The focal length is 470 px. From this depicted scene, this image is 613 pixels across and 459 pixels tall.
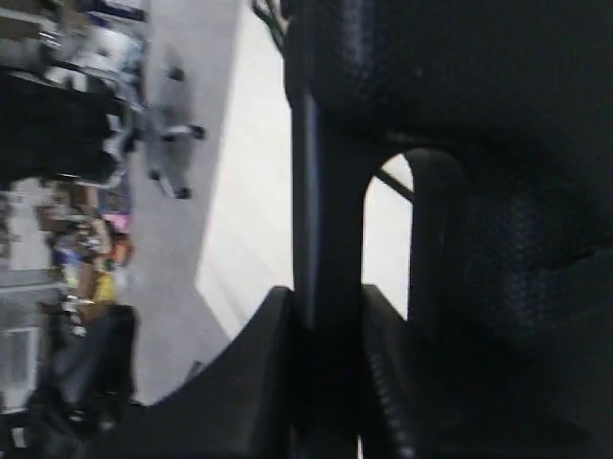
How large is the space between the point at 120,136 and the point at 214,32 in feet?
1.902

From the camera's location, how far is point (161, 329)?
2277mm

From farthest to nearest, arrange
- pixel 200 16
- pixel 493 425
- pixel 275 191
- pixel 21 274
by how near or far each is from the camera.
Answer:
pixel 21 274, pixel 200 16, pixel 275 191, pixel 493 425

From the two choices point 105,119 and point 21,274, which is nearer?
point 105,119

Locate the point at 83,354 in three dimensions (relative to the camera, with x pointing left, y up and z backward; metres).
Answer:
(0.185, -0.121, -0.398)

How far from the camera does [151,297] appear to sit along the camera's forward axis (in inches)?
93.31

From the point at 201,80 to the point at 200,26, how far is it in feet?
0.685

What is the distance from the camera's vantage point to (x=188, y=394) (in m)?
0.070

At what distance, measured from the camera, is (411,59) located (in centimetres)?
6.9

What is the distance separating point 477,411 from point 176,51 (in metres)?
2.174

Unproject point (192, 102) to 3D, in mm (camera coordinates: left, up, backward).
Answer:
(463, 440, -1936)

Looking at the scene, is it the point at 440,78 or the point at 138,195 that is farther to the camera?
the point at 138,195

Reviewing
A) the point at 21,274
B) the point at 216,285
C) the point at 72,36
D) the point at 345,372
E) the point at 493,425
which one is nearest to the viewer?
the point at 493,425

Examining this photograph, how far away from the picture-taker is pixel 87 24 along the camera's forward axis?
2147mm

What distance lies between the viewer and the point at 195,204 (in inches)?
76.69

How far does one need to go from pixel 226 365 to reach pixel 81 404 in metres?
0.382

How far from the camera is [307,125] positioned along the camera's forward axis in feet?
0.283

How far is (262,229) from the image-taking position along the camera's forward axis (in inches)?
20.47

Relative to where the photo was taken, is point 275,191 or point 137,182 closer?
point 275,191

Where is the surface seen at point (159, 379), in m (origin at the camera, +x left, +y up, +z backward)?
(0.710, -0.824, -2.313)

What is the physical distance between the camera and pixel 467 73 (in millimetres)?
71

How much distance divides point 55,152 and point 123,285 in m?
1.050
